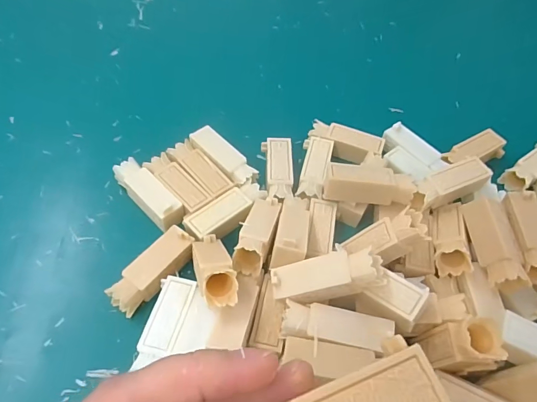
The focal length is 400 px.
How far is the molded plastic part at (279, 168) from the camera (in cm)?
31.9
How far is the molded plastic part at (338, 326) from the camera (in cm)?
22.8
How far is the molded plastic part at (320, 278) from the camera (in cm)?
22.7
